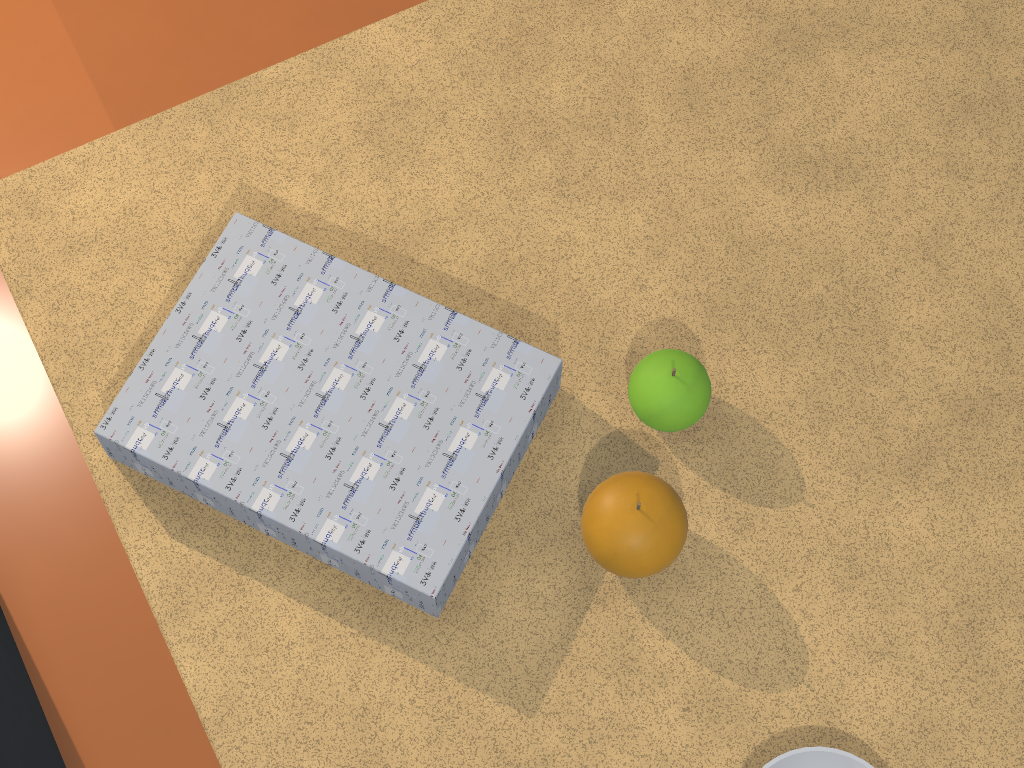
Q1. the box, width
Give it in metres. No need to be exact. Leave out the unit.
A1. 0.3

